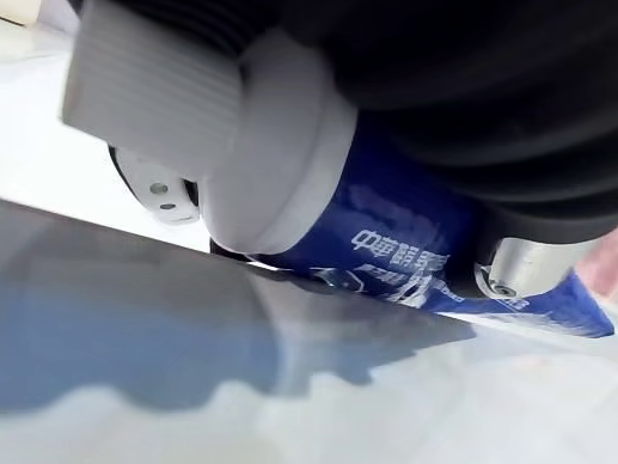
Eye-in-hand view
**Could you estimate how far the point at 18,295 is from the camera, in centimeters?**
about 7 centimeters

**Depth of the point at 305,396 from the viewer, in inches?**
about 3 inches

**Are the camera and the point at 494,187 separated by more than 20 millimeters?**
yes

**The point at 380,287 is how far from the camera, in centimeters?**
about 8 centimeters

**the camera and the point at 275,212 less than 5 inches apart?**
yes

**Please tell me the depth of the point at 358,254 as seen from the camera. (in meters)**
about 0.08 meters

